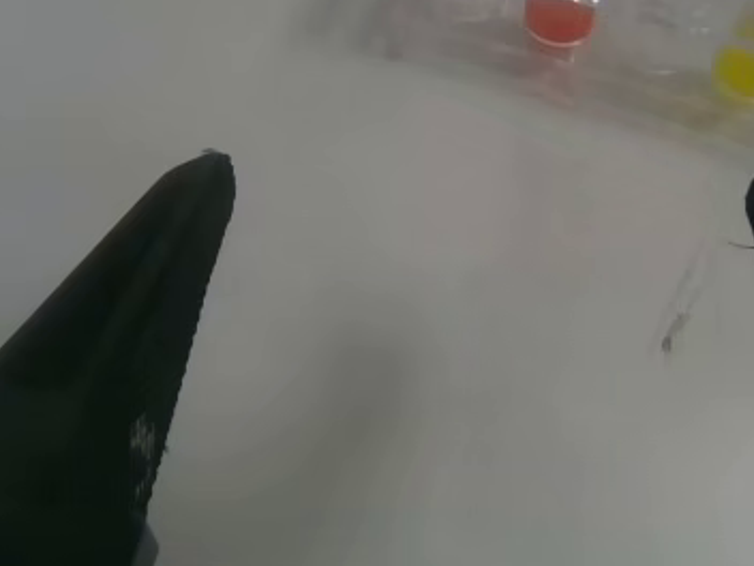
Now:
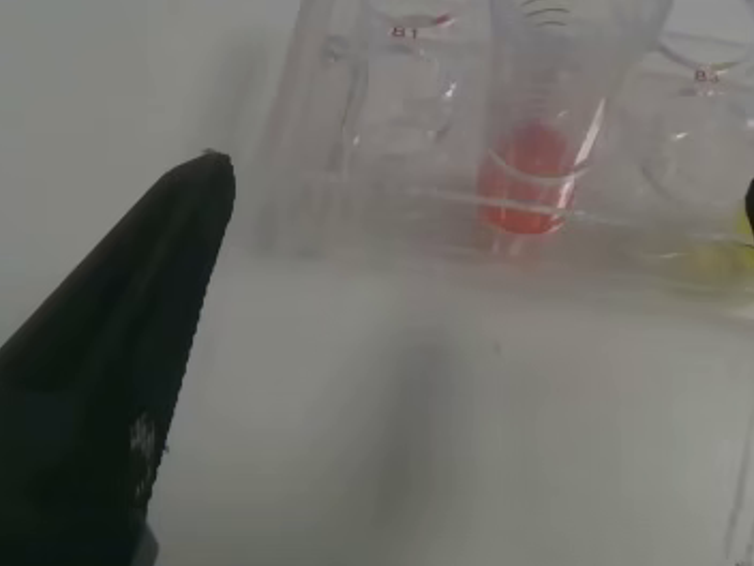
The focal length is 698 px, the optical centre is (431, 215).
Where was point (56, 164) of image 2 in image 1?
out of view
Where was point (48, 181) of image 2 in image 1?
out of view
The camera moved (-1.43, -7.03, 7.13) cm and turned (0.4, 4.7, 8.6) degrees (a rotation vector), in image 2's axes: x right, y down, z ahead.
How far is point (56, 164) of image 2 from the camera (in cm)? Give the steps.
Match in image 1: out of view, so can't triangulate
Estimated depth: about 22.4 cm
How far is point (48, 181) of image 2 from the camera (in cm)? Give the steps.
Match in image 1: out of view, so can't triangulate
Estimated depth: about 22.2 cm
